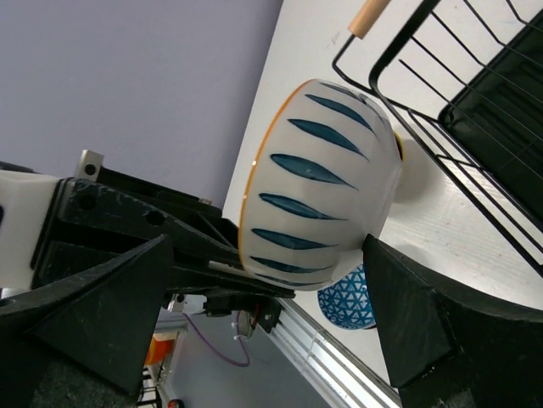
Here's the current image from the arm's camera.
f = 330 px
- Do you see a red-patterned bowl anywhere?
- no
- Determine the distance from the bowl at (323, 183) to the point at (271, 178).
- 0.8 inches
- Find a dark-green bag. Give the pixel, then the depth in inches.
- no dark-green bag in this image
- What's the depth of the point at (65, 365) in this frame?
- 3.0 inches
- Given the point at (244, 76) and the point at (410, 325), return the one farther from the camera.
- the point at (244, 76)
